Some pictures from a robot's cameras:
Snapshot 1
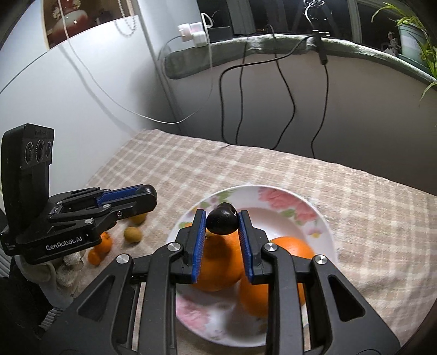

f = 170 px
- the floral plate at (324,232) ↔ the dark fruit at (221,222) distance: 111 mm
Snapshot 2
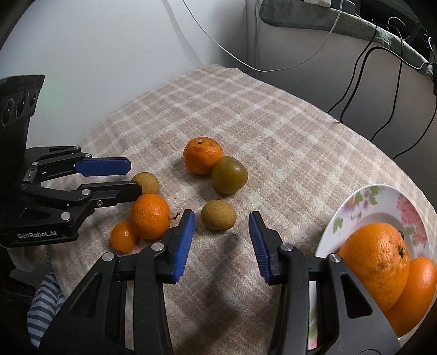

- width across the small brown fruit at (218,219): 28 mm
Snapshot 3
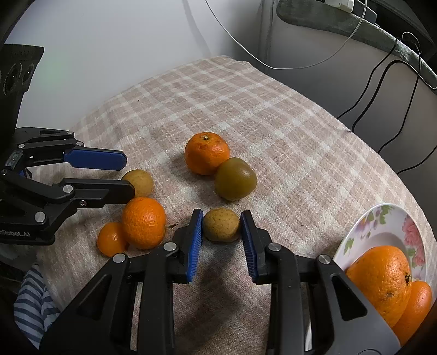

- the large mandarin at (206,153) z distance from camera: 132 mm
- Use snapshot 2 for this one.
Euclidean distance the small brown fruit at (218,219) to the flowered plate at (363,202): 129 mm
